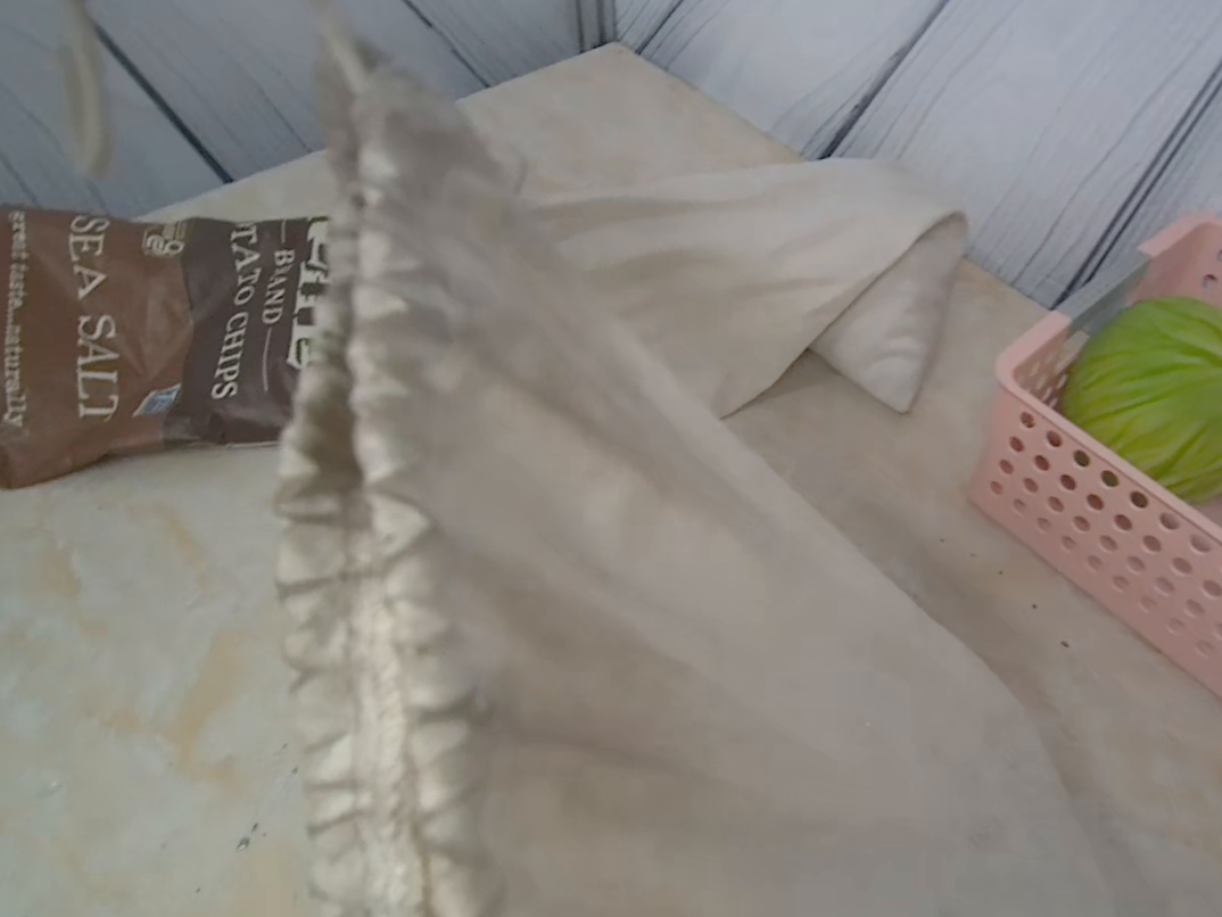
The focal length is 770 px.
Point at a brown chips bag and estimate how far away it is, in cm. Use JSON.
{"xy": [74, 344], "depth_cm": 39.7}
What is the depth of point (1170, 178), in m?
0.442
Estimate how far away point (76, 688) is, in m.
0.334
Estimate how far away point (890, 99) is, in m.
0.538
